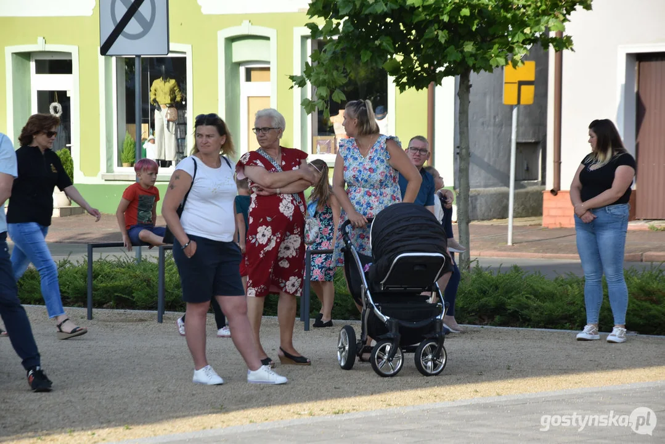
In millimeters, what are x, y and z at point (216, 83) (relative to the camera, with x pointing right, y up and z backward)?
(-2723, 3251, -48250)

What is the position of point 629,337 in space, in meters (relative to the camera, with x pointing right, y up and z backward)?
(2.55, -0.99, -17.64)

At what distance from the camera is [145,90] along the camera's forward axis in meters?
50.3

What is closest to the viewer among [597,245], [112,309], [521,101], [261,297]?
[261,297]

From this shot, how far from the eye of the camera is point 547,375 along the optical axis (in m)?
14.1

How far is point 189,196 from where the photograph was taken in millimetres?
13234

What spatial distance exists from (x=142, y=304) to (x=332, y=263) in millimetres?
5437

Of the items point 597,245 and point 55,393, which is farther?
point 597,245

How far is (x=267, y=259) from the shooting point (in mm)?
14125

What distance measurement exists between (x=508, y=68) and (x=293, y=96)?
1205 centimetres

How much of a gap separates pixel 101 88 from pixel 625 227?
3307cm

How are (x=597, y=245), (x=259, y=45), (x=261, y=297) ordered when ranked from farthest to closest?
(x=259, y=45) → (x=597, y=245) → (x=261, y=297)

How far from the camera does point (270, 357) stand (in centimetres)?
1527

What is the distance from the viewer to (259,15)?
4719 cm

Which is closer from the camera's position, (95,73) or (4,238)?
(4,238)

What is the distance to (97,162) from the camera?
49719 millimetres

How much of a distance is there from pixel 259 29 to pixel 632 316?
1174 inches

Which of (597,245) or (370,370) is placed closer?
(370,370)

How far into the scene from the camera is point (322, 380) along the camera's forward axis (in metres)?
13.8

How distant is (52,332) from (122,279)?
3990 millimetres

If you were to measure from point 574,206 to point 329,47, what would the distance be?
4720 millimetres

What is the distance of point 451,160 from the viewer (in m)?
45.2

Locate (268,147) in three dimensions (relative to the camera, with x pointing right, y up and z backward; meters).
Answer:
(-0.45, 0.52, -14.26)
